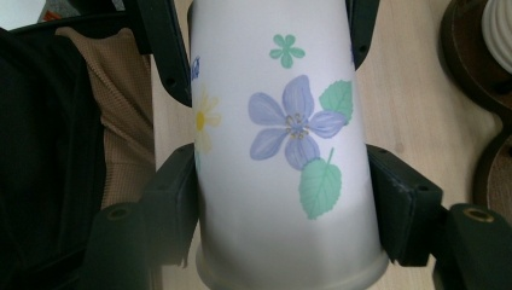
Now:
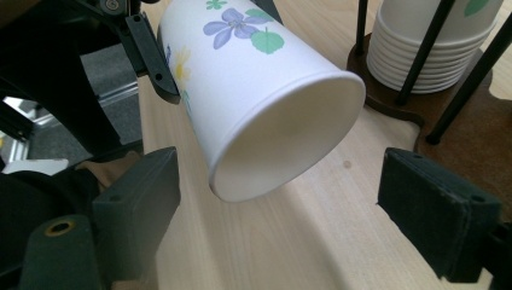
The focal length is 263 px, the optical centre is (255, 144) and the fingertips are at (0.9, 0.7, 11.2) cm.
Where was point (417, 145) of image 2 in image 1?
[493, 152]
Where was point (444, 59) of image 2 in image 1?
out of view
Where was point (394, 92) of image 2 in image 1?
[502, 72]
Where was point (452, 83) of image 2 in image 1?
out of view
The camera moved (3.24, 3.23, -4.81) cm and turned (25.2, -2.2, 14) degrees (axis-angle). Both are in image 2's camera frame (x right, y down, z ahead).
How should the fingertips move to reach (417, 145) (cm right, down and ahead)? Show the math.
Same point in image 1: (493, 152)
Lens distortion: small
Corrected for the turn = (493, 152) rotated by (-25.2, 2.2, -14) degrees = (538, 209)
Parallax in x = 538 - 417 = 121 px
Pixels from centre = 538 - 255 = 283 px
Depth = (focal length * move right - pixels from centre * move ahead) / parallax = (263 * 3.24 - 283 * (-4.81)) / 121 = (852.12 - (-1361.23)) / 121 = 2213.35 / 121 = 18.3 cm
Right of the camera = (x - centre x) * depth / focal length = (417 - 255) * 18.3 / 263 = 11.3 cm
Down from the camera = (y - centre y) * depth / focal length = (145 - 144) * 18.3 / 263 = 0.1 cm
From the fingertips = (right, down, depth) - fingertips = (11.3, 0.1, 18.3) - (0.9, 0.7, 11.2) = (10.4, -0.6, 7.1) cm
Would closing now pinch that exact spot? no
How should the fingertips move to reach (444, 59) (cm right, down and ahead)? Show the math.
Same point in image 1: out of view, so can't triangulate
Depth ≈ 17.2 cm
Right of the camera = (x - centre x) * depth / focal length = (444 - 255) * 17.2 / 263 = 12.4 cm
Down from the camera = (y - centre y) * depth / focal length = (59 - 144) * 17.2 / 263 = -5.6 cm
From the fingertips = (right, down, depth) - fingertips = (12.4, -5.6, 17.2) - (0.9, 0.7, 11.2) = (11.5, -6.3, 6.0) cm
Would closing now pinch that exact spot? no
